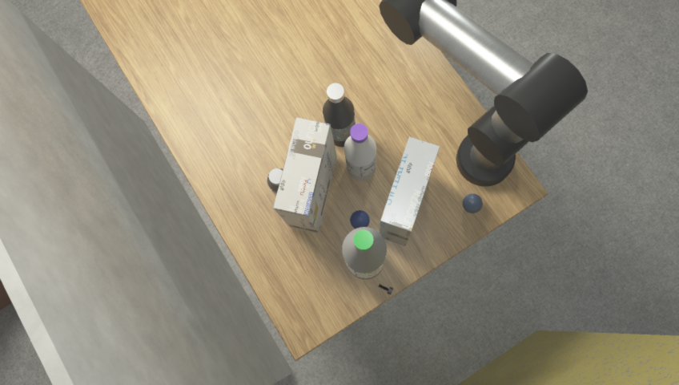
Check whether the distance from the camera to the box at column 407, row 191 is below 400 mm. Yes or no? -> no
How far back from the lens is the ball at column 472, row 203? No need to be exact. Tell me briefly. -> Somewhere near 1152 mm.
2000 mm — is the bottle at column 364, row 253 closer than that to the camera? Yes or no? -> yes
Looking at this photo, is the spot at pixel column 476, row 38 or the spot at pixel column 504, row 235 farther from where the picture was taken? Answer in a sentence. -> I think the spot at pixel column 504, row 235.
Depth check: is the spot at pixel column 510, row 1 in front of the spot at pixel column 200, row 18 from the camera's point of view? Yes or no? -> no
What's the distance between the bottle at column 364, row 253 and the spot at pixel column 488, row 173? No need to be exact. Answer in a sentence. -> That's roughly 378 mm.
